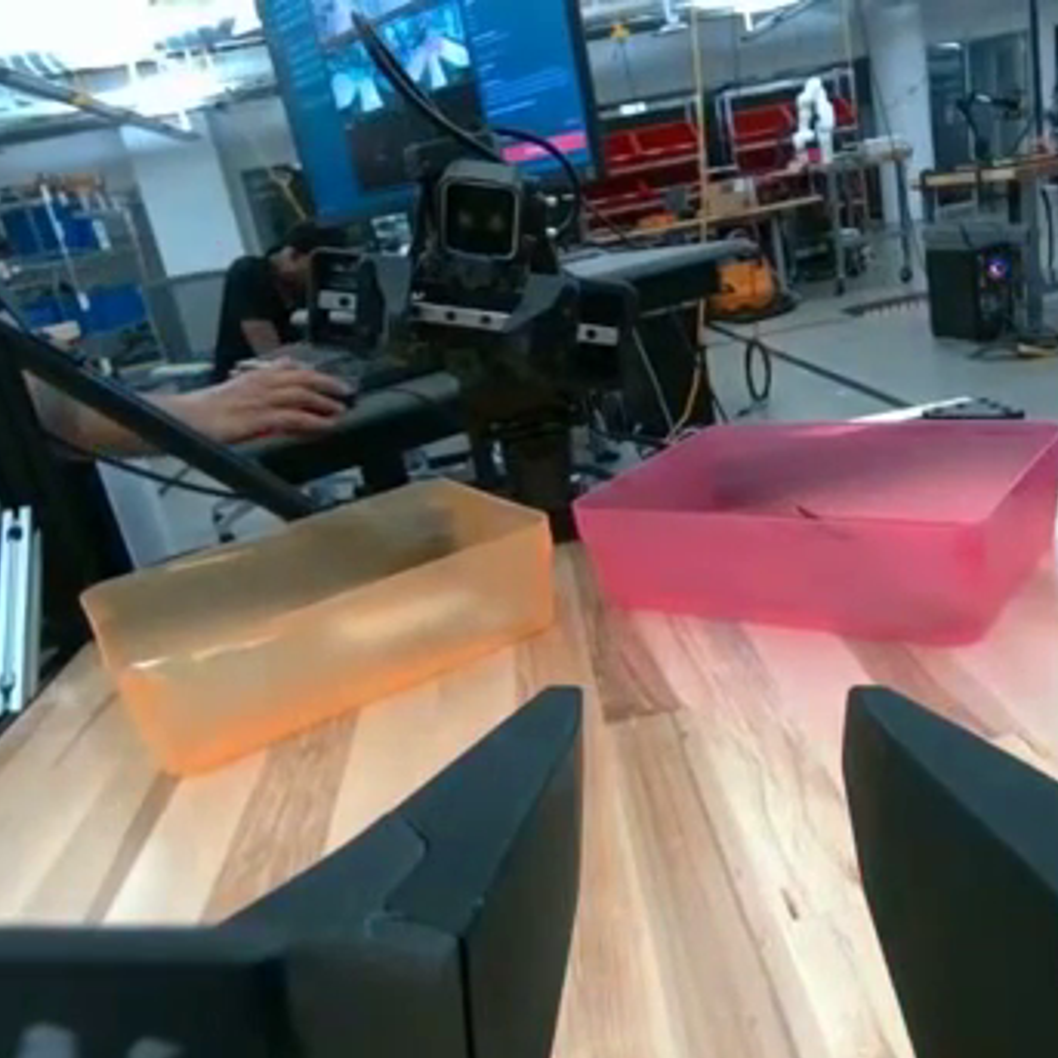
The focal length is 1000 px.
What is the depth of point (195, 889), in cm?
41.9
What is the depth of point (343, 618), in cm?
55.0
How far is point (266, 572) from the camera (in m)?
0.695
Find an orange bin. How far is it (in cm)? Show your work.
Location: (291, 621)
Endpoints: (117, 688), (549, 550)
Size in the image = sqrt((549 - 117)**2 + (688 - 550)**2) = 454 px
Actual size ~ 24.8 cm
Depth = focal length * actual size / size in the image = 1000 * 24.8 / 454 = 54.6 cm
